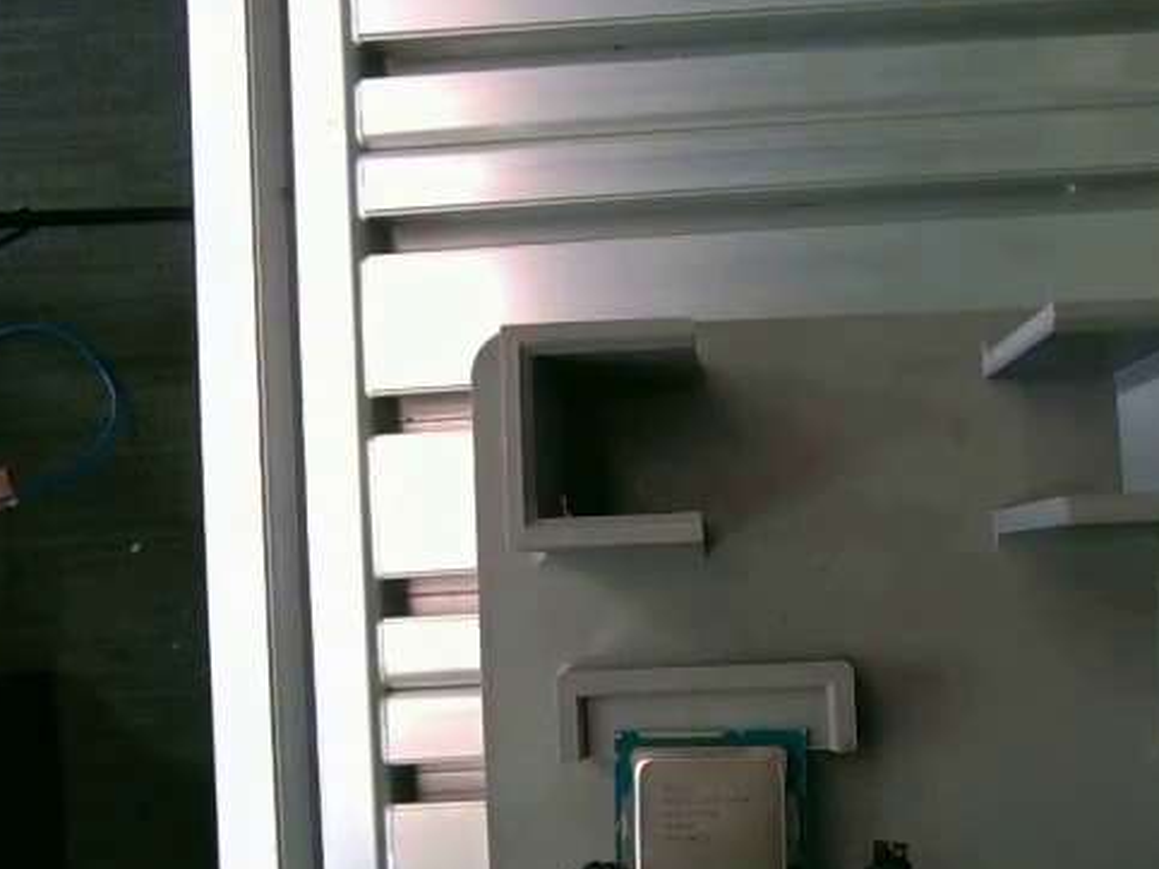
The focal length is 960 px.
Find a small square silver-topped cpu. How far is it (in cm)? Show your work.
Location: (709, 802)
Endpoints: (632, 831), (788, 831)
Size in the image = 788 − 632 = 156 px
Real size ≈ 3.0 cm
Depth = focal length × real size / size in the image = 960 × 3.0 / 156 = 18.5 cm
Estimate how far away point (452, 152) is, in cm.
21.1
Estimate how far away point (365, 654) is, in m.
0.207
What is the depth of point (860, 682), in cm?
19.7
